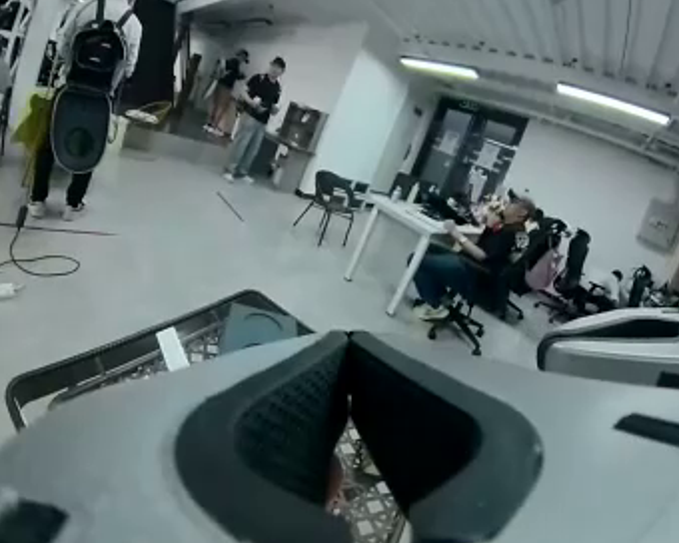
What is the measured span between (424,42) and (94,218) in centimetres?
432.2

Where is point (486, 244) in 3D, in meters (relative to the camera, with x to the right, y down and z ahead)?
(1.073, -0.161, 2.094)

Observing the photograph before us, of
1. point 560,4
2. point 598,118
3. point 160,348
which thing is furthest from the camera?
point 598,118

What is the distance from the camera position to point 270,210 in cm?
329.0

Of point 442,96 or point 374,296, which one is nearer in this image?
point 374,296

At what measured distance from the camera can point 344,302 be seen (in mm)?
2264

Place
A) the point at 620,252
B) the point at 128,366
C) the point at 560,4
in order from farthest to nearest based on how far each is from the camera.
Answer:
the point at 620,252
the point at 560,4
the point at 128,366

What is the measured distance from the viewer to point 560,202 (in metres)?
3.715

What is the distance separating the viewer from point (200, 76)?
16.416 ft

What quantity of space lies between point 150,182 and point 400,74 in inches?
145.71

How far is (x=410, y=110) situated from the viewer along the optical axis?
414.8 centimetres

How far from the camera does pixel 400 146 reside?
14.493ft

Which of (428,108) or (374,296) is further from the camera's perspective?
(428,108)

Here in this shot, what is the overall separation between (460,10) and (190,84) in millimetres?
4720

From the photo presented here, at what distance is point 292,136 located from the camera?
158.12 inches

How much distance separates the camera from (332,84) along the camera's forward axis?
142.66 inches

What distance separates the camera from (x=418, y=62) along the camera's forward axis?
125.14 inches

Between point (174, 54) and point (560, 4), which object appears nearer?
point (560, 4)

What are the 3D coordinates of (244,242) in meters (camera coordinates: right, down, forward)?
(-0.775, -0.218, 2.423)

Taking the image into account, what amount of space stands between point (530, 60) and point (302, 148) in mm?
3143

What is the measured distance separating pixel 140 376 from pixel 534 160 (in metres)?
4.925

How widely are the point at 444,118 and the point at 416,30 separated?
1566 millimetres

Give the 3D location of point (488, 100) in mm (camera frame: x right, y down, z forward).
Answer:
(2294, -2475, 3755)
